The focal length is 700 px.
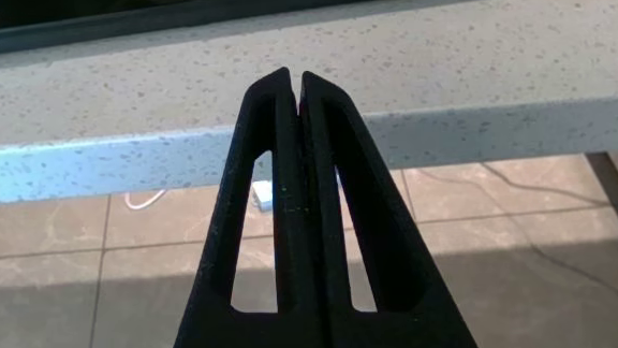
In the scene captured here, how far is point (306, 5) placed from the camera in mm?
409

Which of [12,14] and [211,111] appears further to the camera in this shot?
[12,14]

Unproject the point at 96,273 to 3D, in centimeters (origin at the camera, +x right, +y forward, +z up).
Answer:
(-41.5, 133.1, -19.3)

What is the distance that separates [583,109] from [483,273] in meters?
0.967

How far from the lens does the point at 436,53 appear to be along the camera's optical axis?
0.383 metres

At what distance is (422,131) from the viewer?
364mm

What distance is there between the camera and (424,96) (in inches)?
14.24

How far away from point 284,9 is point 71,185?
0.524ft

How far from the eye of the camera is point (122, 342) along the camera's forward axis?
48.97 inches

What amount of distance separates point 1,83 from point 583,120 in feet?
1.028

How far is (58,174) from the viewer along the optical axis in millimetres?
359

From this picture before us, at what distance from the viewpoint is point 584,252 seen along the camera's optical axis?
4.298 ft

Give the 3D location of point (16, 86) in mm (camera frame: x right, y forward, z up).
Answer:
(-164, 374, 49)

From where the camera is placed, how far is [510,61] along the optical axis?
37.8cm

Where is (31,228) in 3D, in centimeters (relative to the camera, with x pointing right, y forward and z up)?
(-57.5, 139.8, -11.3)

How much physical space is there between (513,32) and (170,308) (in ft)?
3.319

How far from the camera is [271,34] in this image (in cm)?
39.7

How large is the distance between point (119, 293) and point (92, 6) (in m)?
0.973

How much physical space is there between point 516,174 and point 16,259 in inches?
39.77
